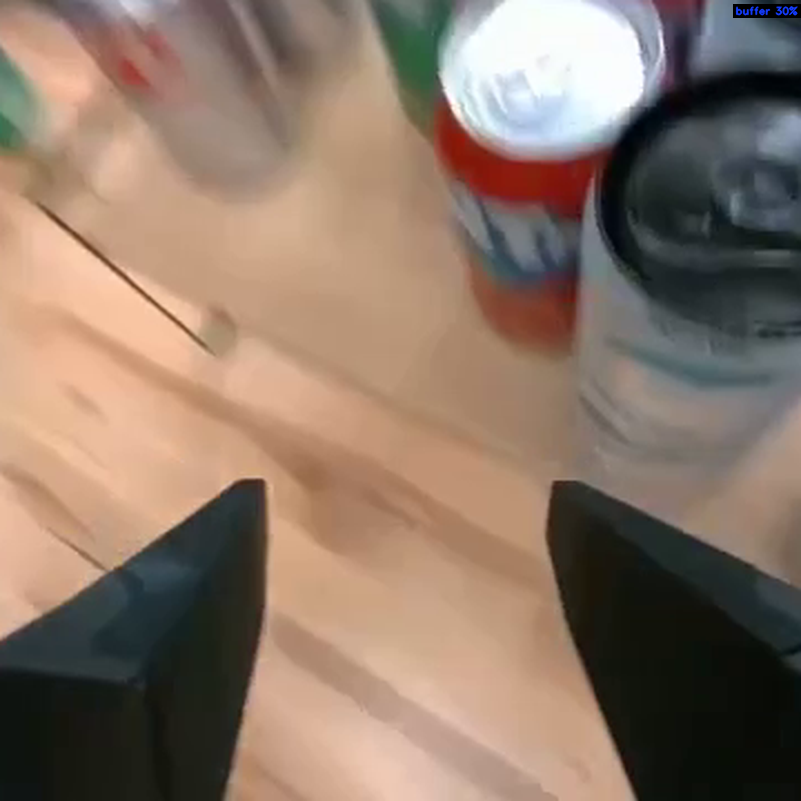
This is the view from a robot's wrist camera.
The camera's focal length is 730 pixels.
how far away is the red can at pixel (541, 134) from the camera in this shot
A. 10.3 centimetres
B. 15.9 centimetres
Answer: B
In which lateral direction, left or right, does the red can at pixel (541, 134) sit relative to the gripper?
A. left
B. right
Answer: B
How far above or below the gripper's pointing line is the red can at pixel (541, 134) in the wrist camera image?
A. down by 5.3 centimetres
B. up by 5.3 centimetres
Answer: B
